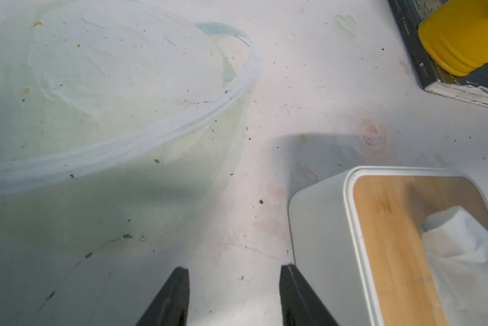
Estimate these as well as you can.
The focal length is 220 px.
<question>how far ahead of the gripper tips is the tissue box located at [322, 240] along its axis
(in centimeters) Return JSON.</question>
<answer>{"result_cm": 2.9}</answer>
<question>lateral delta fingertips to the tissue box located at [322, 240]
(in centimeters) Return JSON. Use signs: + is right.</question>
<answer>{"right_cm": 5.2}</answer>
